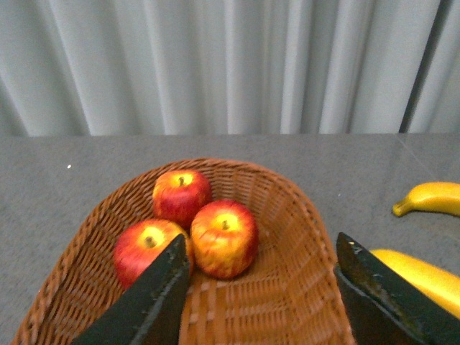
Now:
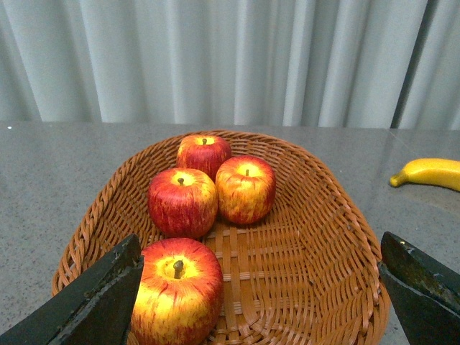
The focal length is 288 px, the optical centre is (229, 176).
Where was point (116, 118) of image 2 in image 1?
[104, 130]
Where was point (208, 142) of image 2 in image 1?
[185, 181]
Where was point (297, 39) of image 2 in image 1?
[292, 41]
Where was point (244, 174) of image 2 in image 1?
[220, 227]
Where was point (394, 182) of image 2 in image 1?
[398, 212]
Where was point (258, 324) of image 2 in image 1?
out of view
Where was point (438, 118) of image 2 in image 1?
[453, 120]
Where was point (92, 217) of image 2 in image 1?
[47, 294]
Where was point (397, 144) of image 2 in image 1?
[405, 155]
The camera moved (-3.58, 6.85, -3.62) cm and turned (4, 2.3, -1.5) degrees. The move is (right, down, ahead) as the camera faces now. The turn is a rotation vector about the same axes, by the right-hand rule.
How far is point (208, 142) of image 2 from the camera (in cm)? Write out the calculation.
Match in image 1: (185, 181)
Lens distortion: small
Without the rotation = (185, 181) rotated by (-4, -2.3, 1.5) degrees = (173, 200)
Disparity in y = 200 − 142 = 58 px
Pixels from centre = 200 − 176 = 24 px
Depth = (focal length × move down − pixels from centre × move ahead) / disparity = (288 × 6.85 − 24 × (-3.62)) / 58 = (1972.8 − (-86.88)) / 58 = 2059.68 / 58 = 35.5 cm
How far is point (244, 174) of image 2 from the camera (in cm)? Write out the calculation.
Match in image 1: (220, 227)
Lens distortion: small
Without the rotation = (220, 227) rotated by (-4, -2.3, 1.5) degrees = (207, 248)
Disparity in y = 248 − 174 = 74 px
Pixels from centre = 248 − 176 = 72 px
Depth = (focal length × move down − pixels from centre × move ahead) / disparity = (288 × 6.85 − 72 × (-3.62)) / 74 = (1972.8 − (-260.64)) / 74 = 2233.44 / 74 = 30.2 cm
